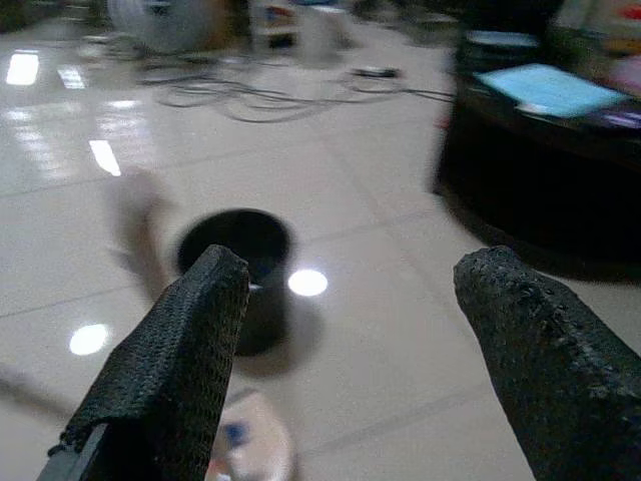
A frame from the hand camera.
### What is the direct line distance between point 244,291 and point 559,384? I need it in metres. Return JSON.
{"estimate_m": 0.070}

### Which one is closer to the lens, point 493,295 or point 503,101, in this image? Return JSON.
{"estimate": "point 493,295"}

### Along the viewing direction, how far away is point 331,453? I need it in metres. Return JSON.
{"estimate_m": 0.770}

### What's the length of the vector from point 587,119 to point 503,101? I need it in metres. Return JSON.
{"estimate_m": 0.171}

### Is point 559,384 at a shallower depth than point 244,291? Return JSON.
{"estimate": true}

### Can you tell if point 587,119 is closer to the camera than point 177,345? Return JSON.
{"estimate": false}

